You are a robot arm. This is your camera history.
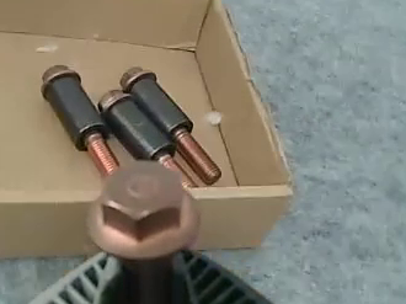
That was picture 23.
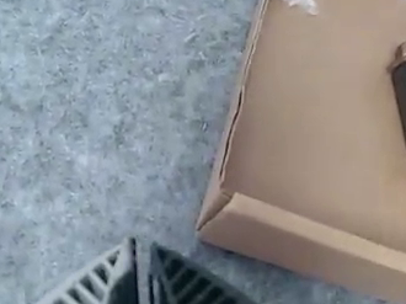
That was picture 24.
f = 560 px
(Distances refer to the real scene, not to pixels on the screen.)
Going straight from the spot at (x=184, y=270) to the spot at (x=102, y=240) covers 8.7 centimeters.
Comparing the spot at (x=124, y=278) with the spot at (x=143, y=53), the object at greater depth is the spot at (x=143, y=53).
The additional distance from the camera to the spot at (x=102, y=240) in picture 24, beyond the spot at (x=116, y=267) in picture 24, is 8.1 centimeters.
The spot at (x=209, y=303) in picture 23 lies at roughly 10.1 centimeters from the camera.
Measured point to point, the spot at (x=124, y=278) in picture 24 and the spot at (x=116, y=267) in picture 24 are 0.3 centimeters apart.
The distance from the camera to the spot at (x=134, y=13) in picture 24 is 22.7 centimeters.
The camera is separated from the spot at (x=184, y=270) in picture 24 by 11.5 centimeters.
